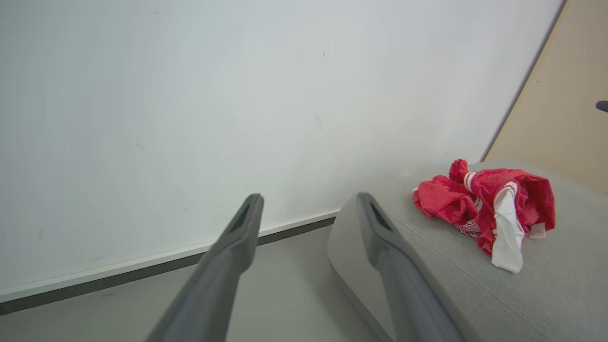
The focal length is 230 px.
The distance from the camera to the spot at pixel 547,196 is thirty-eight centimetres.
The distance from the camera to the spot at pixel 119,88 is forty centimetres.
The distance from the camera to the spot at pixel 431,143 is one hundred five centimetres.
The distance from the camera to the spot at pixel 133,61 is thirty-nine centimetres.
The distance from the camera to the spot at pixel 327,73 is sixty centimetres.
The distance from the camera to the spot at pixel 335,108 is sixty-seven centimetres.
